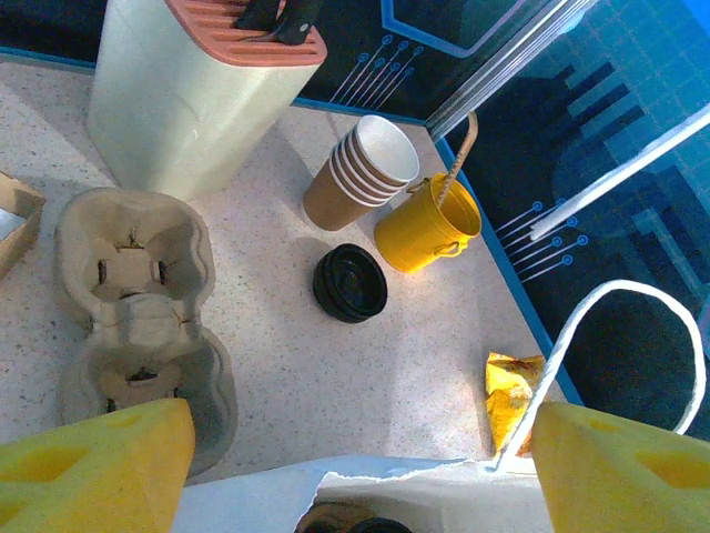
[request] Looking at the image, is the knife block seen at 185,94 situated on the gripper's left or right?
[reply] Left
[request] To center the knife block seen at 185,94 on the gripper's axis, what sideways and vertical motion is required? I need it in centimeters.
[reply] Left 13 centimeters, up 4 centimeters
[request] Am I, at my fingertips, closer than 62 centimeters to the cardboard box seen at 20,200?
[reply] Yes
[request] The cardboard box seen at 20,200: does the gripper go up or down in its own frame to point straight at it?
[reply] Down
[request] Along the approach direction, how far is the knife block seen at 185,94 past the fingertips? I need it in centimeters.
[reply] Approximately 27 centimeters
